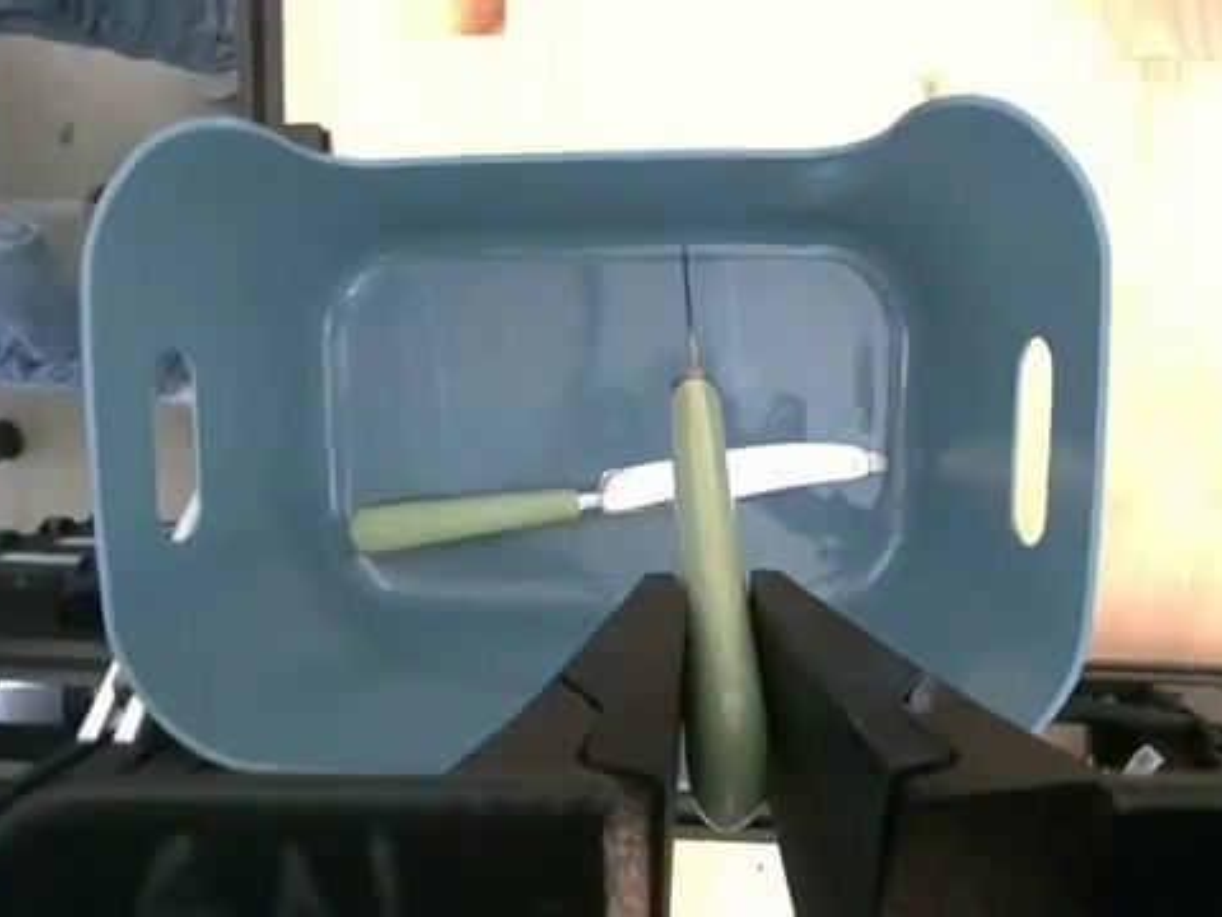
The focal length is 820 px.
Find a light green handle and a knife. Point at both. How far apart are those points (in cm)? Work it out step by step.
Light green handle: pixel (395, 526), depth ≈ 32.6 cm
Knife: pixel (785, 467), depth ≈ 31.8 cm
Difference across the image ≈ 15.5 cm
Depth difference = 32.6 − 31.8 = 0.8 cm
Total distance = √(difference across the image² + depth difference²) = √(15.5² + 0.8²) = 15.5 cm
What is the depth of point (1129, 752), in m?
0.307
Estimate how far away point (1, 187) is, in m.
1.140
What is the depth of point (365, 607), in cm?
32.6
